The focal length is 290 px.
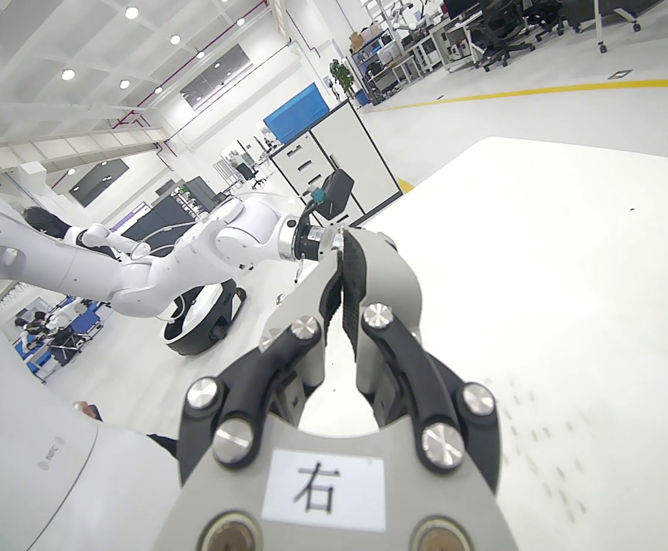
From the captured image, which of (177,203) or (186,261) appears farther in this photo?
(177,203)

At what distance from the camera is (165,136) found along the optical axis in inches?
222.10

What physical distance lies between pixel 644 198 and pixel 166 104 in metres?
7.371

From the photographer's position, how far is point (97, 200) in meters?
5.512

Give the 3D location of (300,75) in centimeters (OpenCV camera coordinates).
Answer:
(-66.4, -431.8, 560.9)

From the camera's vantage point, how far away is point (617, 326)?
0.788 ft

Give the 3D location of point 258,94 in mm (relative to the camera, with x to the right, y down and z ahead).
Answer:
(-1540, -3847, 5575)

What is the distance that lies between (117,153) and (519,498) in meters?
7.082

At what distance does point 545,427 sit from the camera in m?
0.228

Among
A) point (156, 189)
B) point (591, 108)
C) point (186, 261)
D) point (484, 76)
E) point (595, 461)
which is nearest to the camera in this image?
point (595, 461)

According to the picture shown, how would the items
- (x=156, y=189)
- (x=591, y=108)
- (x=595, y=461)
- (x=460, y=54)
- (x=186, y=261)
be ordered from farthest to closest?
(x=156, y=189)
(x=460, y=54)
(x=591, y=108)
(x=186, y=261)
(x=595, y=461)

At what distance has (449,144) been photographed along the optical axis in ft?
8.695

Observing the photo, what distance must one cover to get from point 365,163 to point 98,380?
13.312 ft

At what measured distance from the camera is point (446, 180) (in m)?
0.600

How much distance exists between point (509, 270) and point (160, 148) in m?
7.015

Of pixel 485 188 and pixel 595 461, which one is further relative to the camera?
pixel 485 188

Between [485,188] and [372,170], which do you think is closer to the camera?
[485,188]

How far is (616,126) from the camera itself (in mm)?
1424

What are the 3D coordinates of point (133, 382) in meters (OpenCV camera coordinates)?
(-1.966, 1.062, 2.783)

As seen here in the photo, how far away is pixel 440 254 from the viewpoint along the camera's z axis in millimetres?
455

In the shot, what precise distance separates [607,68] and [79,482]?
132.63 inches

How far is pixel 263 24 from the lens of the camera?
17.225ft

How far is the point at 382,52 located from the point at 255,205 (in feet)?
20.676
